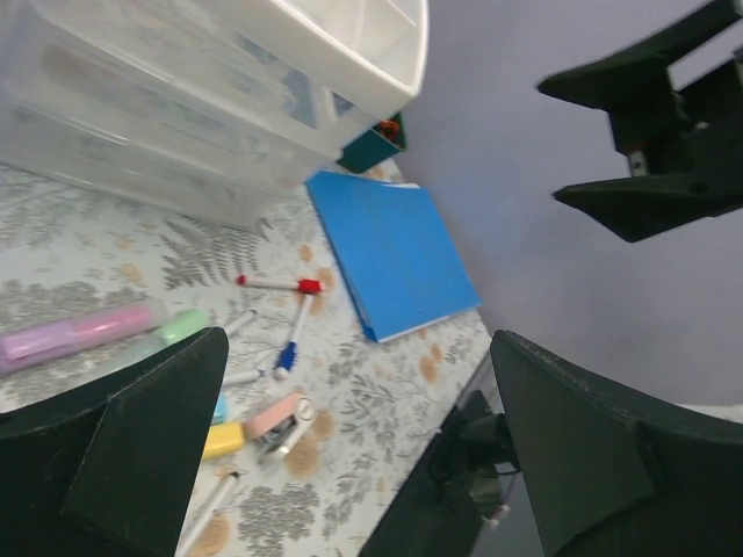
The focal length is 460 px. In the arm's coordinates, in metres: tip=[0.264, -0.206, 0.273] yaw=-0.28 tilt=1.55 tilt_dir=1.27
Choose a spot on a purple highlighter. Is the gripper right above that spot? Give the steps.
Purple highlighter: at (29, 347)
Going straight down, the gripper lands at: (72, 478)
Offset right in the picture ~ -0.058 m
Offset up in the picture ~ 0.063 m
Picture right, in the arm's axes = (cos(yaw), sin(yaw)) = (cos(-0.28), sin(-0.28)) = (0.961, -0.276)
Picture up, in the arm's axes = (-sin(yaw), cos(yaw)) = (0.276, 0.961)
Move = offset right * picture right + offset up * picture up = -0.058 * (0.961, -0.276) + 0.063 * (0.276, 0.961) = (-0.038, 0.077) m
New position = tip + move = (0.264, -0.206) + (-0.038, 0.077) = (0.226, -0.129) m
Length of the move = sqrt((-0.038)**2 + 0.077**2) = 0.086 m
Lined up (within 0.02 m)? 0.086 >= 0.02, so no
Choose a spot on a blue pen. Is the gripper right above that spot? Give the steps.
Blue pen: at (285, 362)
Going straight down, the gripper lands at: (72, 478)
Offset right in the picture ~ 0.140 m
Offset up in the picture ~ 0.132 m
Picture right, in the arm's axes = (cos(yaw), sin(yaw)) = (cos(-0.28), sin(-0.28)) = (0.961, -0.276)
Picture up, in the arm's axes = (-sin(yaw), cos(yaw)) = (0.276, 0.961)
Move = offset right * picture right + offset up * picture up = 0.140 * (0.961, -0.276) + 0.132 * (0.276, 0.961) = (0.171, 0.088) m
New position = tip + move = (0.264, -0.206) + (0.171, 0.088) = (0.435, -0.118) m
Length of the move = sqrt(0.171**2 + 0.088**2) = 0.192 m
Lined up (within 0.02 m)? 0.192 >= 0.02, so no
